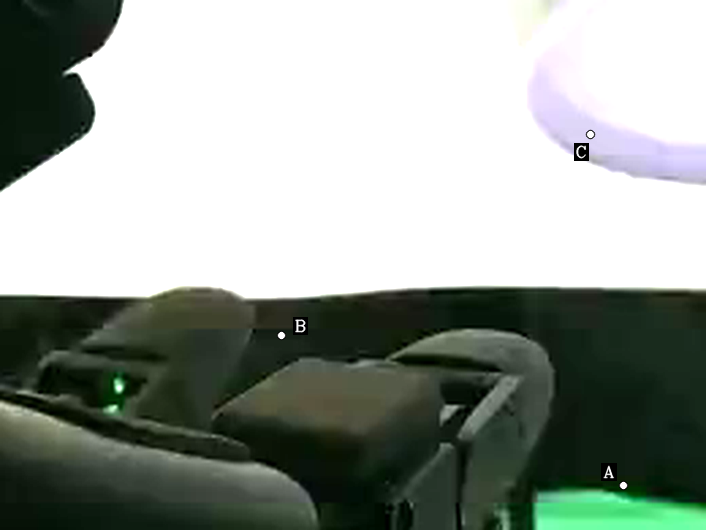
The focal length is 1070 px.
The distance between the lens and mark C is 15 inches.
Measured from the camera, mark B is 26 inches away.
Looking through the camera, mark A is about 36 inches away.
